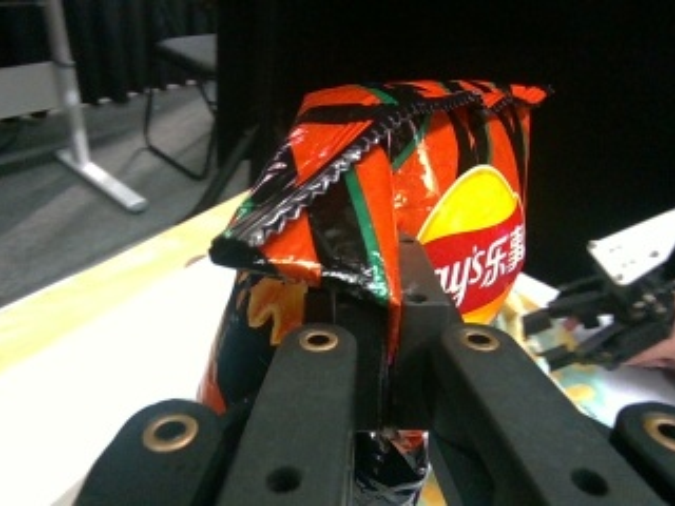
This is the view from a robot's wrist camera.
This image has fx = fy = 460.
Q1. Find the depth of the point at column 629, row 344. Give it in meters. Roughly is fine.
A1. Somewhere near 0.40 m.

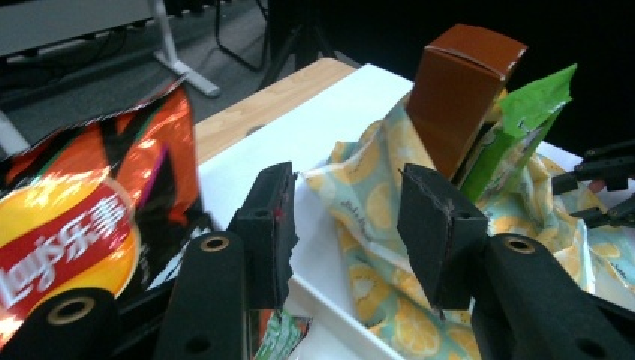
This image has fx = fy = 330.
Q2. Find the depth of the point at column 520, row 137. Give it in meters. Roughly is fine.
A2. Somewhere near 0.23 m.

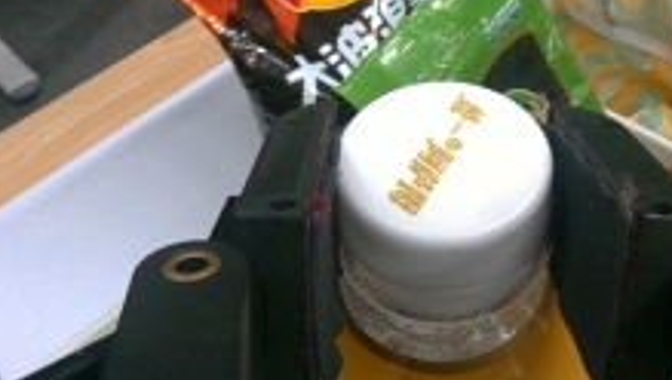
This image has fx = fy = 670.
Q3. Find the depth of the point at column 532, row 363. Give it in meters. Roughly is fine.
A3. Somewhere near 0.10 m.

